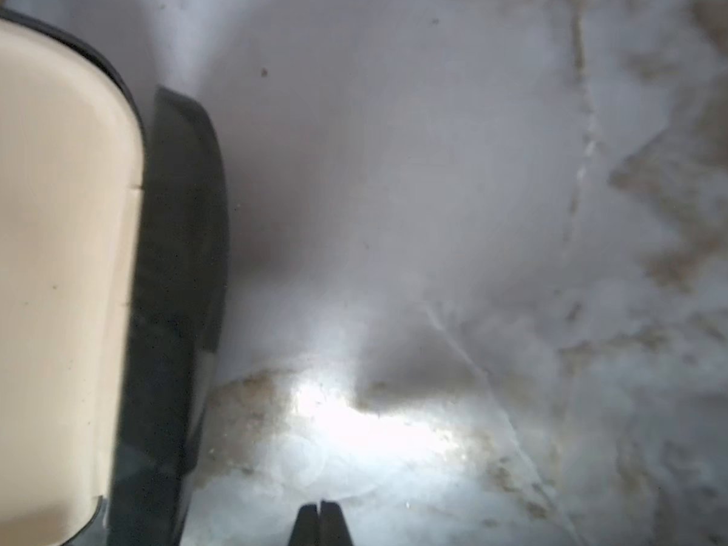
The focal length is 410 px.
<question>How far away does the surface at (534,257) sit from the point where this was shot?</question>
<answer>approx. 9.2 cm</answer>
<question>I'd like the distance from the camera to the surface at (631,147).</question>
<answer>approx. 8.3 cm</answer>
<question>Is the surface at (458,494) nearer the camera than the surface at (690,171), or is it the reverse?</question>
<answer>the surface at (690,171)</answer>
